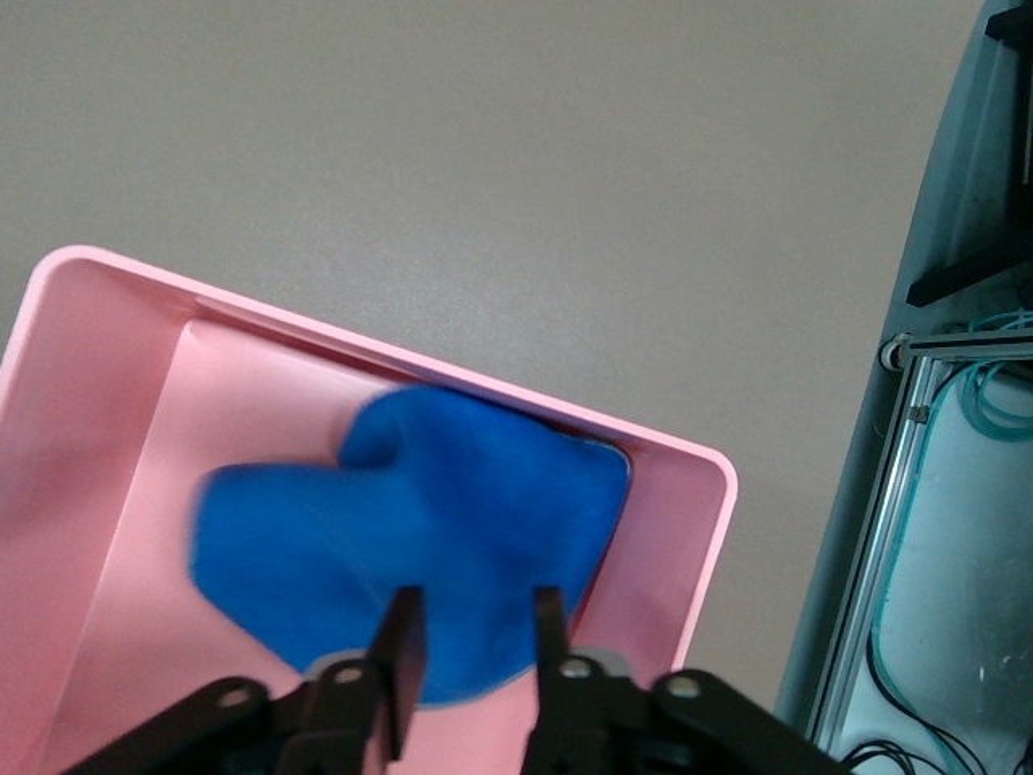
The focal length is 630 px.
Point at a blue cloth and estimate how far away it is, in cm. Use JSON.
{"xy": [457, 496], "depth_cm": 25.6}
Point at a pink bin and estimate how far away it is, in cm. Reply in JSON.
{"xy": [149, 378], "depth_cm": 26.9}
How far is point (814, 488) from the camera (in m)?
0.34
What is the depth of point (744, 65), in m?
0.33
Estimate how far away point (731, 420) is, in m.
0.33
